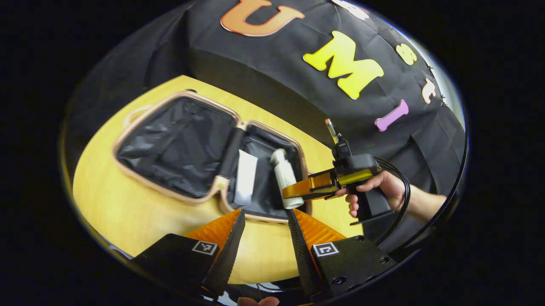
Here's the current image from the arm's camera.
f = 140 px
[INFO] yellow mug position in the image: no yellow mug in this image
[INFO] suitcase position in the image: <170, 193>
